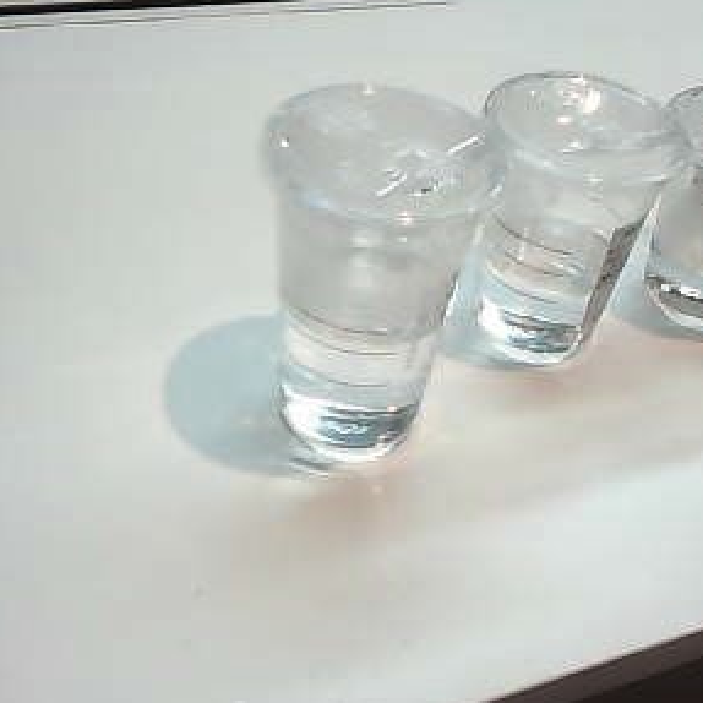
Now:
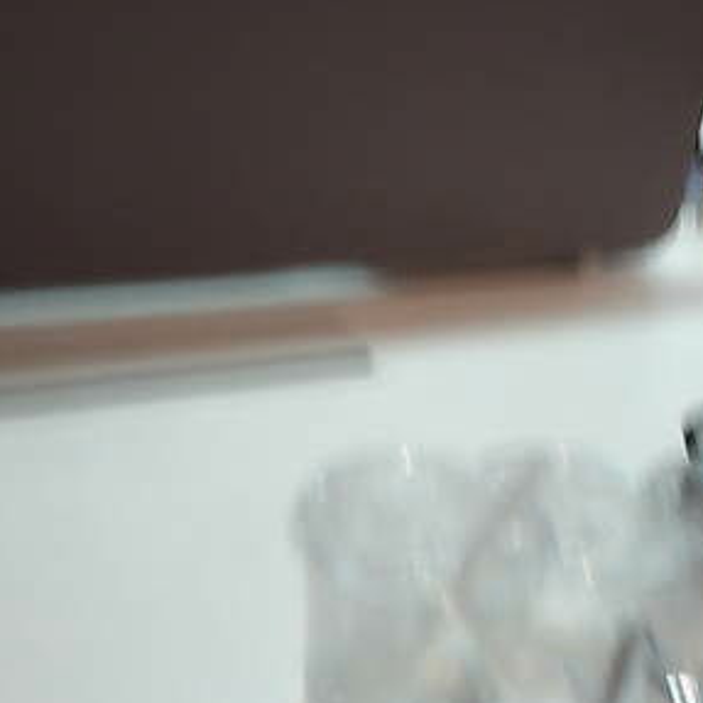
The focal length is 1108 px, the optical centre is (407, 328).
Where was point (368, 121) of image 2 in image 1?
out of view
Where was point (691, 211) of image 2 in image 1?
out of view
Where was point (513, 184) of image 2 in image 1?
out of view
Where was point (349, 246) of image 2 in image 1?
out of view
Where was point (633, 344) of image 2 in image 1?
out of view
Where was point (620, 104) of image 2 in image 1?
out of view
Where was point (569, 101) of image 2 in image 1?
out of view
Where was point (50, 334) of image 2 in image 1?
out of view
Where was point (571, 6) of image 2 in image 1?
out of view
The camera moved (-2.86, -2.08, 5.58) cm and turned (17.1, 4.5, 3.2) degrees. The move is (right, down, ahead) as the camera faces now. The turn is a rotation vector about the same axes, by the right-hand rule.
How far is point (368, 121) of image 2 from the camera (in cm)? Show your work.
Match in image 1: out of view, so can't triangulate
Depth ~ 91.3 cm
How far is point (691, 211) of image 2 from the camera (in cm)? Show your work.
Match in image 1: out of view, so can't triangulate
Depth ~ 137.5 cm
